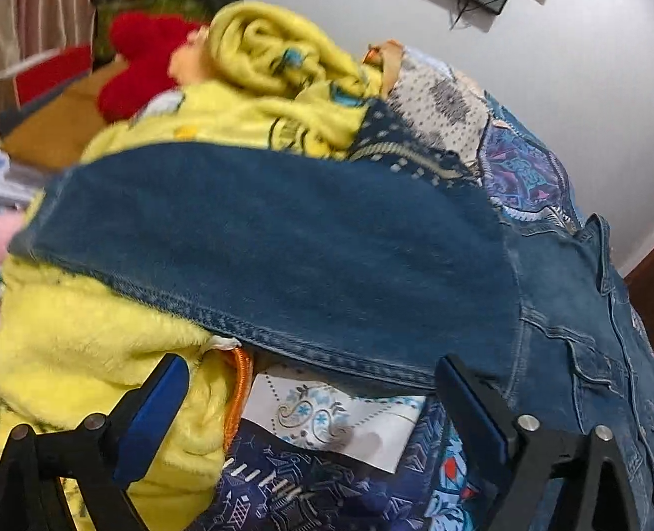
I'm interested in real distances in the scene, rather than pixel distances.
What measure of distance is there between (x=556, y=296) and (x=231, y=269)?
11.24 inches

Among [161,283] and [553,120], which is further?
[553,120]

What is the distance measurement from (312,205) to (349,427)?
0.467 ft

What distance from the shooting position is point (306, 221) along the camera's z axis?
0.196 m

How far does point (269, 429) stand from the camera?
16.5 centimetres

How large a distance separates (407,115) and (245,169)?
348 mm

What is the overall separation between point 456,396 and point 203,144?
0.733 feet

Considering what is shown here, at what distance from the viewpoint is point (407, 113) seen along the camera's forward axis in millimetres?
438

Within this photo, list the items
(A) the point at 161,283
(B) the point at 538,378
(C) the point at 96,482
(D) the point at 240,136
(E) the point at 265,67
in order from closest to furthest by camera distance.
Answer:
(C) the point at 96,482
(A) the point at 161,283
(B) the point at 538,378
(D) the point at 240,136
(E) the point at 265,67

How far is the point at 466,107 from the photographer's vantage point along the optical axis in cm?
50.3

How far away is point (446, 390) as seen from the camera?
0.099m

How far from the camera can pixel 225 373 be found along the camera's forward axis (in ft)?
0.572

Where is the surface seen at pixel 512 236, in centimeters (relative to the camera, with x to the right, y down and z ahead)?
(18.4, -3.0, 26.4)

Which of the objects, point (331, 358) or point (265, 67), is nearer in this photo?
point (331, 358)

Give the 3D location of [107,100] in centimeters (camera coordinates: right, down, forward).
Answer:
(-23.2, -18.0, 23.2)

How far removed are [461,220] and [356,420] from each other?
0.568 ft

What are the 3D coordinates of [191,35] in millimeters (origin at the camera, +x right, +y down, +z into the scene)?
(-175, -310, 295)

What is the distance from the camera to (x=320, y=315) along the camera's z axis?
0.177m

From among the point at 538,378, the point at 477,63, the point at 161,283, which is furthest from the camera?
the point at 477,63

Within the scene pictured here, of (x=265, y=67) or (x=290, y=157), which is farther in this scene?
(x=265, y=67)

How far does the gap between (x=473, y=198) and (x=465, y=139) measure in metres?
0.323

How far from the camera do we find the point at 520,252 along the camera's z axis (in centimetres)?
25.7

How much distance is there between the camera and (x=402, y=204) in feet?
0.728
